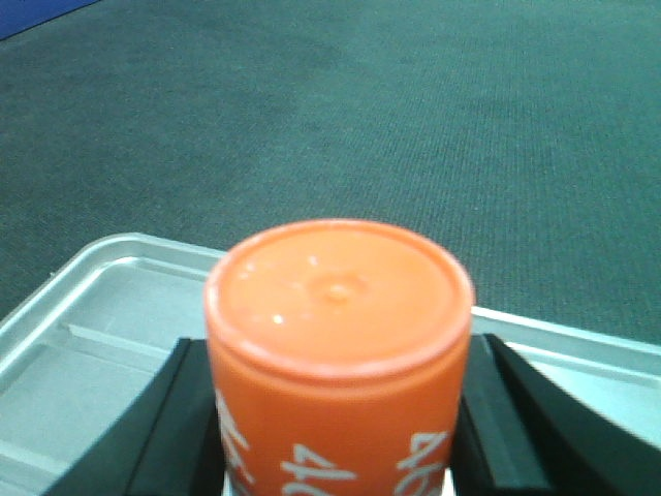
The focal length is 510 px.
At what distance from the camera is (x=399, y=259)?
8.6 cm

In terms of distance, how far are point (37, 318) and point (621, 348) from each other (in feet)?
0.635

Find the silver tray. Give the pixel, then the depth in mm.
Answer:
(92, 310), 183 mm

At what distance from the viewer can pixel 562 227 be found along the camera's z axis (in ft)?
0.774

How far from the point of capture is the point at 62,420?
14.8 centimetres

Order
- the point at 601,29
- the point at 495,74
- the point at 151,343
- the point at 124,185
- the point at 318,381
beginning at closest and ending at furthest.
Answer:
1. the point at 318,381
2. the point at 151,343
3. the point at 124,185
4. the point at 495,74
5. the point at 601,29

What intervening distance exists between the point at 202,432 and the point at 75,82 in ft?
1.120

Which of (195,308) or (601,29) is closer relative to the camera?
(195,308)

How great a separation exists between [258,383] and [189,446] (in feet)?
0.051

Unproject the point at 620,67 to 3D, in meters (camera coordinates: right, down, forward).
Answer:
(0.232, -0.130, 0.412)

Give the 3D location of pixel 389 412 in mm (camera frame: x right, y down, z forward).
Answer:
(8, 24, 69)

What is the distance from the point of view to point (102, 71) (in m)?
0.368

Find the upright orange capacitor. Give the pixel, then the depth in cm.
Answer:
[340, 340], 7.1 cm

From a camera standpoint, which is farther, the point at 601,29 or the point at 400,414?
the point at 601,29

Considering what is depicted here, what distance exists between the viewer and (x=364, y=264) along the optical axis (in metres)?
0.086

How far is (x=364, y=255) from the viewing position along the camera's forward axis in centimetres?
8.7

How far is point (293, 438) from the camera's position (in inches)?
2.77

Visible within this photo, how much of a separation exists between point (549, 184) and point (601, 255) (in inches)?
2.23

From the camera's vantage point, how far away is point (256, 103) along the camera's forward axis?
33.4 centimetres
